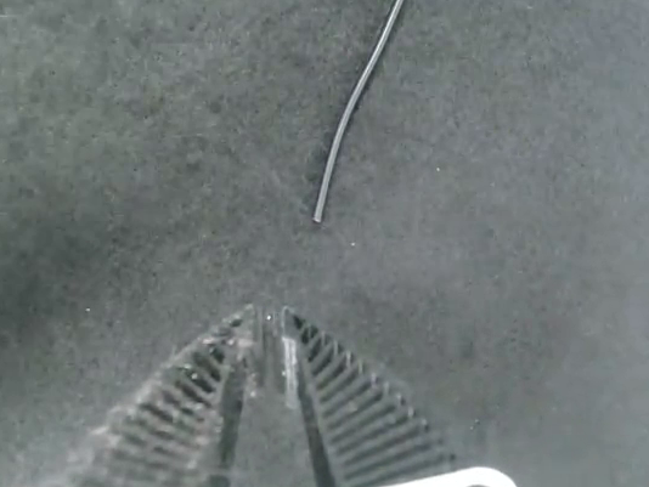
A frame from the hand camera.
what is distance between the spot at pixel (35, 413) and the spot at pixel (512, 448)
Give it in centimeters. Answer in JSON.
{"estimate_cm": 17.7}
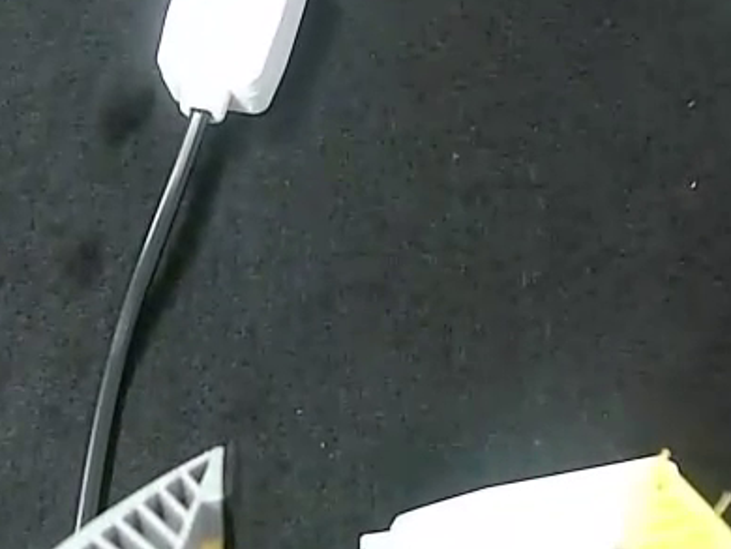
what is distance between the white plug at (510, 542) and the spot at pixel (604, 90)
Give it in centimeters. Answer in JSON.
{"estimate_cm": 11.8}
